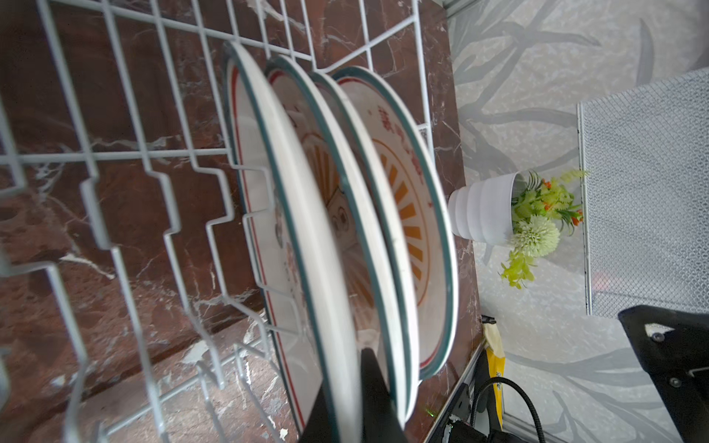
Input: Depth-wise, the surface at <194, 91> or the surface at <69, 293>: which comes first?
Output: The surface at <69, 293>.
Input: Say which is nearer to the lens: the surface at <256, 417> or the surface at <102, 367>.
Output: The surface at <102, 367>.
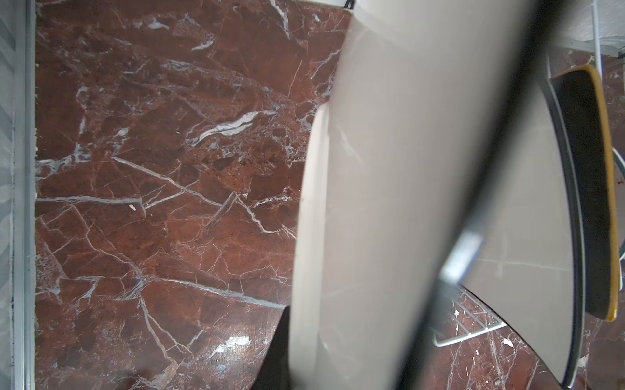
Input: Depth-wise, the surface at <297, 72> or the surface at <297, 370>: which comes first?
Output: The surface at <297, 370>.
